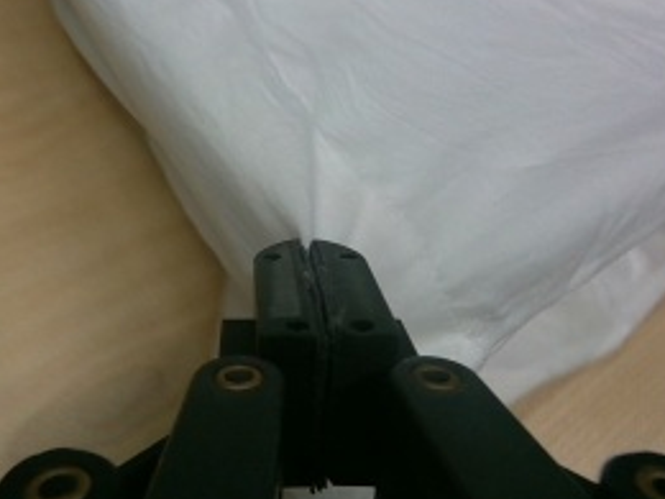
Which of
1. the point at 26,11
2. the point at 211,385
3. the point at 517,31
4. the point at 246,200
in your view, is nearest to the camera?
the point at 211,385

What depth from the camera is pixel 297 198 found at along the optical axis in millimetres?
170

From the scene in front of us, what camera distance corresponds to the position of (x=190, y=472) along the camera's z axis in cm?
5.6

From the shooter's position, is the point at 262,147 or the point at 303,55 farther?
the point at 303,55

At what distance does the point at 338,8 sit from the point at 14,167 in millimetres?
163

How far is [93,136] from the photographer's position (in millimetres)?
205

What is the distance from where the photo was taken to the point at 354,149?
0.224 m

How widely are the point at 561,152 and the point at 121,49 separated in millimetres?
188

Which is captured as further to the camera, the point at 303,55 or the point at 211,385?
the point at 303,55

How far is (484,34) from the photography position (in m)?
0.296

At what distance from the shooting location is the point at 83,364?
154 millimetres

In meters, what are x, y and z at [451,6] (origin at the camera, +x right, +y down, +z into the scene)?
(0.059, -0.123, 0.297)

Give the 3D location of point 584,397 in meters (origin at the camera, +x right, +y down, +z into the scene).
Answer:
(0.091, 0.054, 0.215)

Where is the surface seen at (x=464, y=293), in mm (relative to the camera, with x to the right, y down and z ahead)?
(44, 15, 199)

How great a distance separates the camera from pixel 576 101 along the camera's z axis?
28.7 cm

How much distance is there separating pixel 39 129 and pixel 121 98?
3.5cm

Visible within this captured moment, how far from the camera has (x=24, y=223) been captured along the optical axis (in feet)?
0.575

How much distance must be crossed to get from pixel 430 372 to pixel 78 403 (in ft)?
0.369

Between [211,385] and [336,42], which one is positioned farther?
[336,42]

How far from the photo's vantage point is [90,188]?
190 mm

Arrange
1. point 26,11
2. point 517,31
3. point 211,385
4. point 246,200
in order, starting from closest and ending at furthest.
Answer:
point 211,385
point 246,200
point 26,11
point 517,31

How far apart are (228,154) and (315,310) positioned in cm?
9.4

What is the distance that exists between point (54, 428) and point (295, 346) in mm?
99
